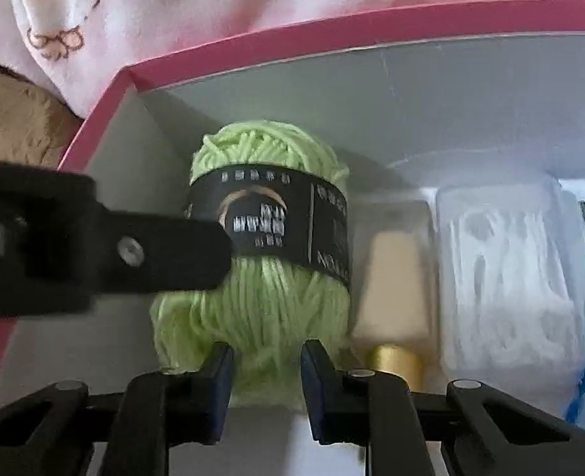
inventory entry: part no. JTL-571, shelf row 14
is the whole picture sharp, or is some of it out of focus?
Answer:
the image is soft overall, and the dark part on the left is clearly blurry.
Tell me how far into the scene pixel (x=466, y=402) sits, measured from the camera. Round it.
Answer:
8 cm
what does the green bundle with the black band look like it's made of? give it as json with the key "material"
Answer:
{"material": "yarn"}
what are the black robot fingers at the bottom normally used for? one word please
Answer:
gripping
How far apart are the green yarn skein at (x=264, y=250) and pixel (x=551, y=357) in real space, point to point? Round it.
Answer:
12 cm
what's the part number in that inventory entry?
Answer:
the part number is JTL-571.
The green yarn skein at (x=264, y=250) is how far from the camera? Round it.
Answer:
17 cm
